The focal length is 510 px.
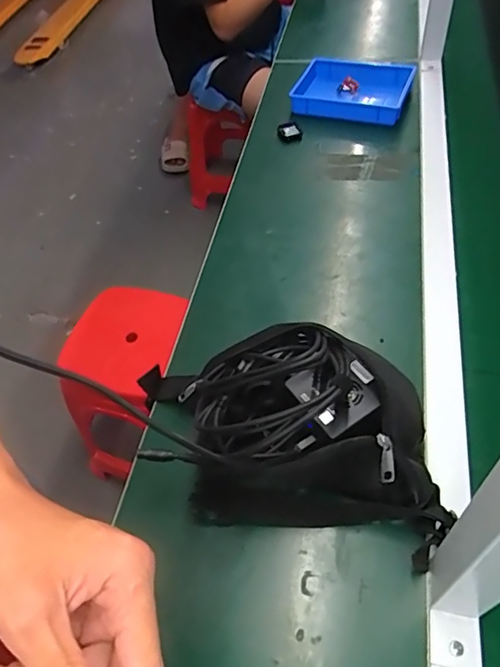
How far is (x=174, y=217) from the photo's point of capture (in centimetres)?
182.7

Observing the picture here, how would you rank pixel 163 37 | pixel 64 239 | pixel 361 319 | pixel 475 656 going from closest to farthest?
pixel 475 656
pixel 361 319
pixel 163 37
pixel 64 239

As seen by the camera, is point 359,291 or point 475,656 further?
point 359,291

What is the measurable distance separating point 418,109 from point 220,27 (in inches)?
27.63

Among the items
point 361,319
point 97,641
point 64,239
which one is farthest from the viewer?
point 64,239

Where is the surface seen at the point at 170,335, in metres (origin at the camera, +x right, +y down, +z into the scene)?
(-0.157, 0.005, 1.012)

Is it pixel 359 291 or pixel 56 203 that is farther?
pixel 56 203

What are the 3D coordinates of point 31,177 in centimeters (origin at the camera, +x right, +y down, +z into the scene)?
(-87.5, -62.3, 205.3)

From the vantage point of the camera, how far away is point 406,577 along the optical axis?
445 millimetres

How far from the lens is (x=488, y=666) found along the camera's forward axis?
1.352 feet

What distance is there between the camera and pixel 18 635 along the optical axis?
8.23 inches

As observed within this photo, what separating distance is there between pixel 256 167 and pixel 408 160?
9.92 inches

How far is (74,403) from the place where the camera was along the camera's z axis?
1.014 meters

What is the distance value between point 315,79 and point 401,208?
1.270 ft

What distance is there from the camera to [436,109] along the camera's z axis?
87.7 centimetres

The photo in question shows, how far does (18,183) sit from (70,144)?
287mm

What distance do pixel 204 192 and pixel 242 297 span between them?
3.961 ft

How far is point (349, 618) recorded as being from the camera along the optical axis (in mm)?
433

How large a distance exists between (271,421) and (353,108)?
0.647m

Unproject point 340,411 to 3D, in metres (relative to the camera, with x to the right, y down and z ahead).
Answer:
(0.080, 0.068, 0.449)

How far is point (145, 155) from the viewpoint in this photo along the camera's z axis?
201.8 centimetres

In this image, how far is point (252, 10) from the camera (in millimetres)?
1303
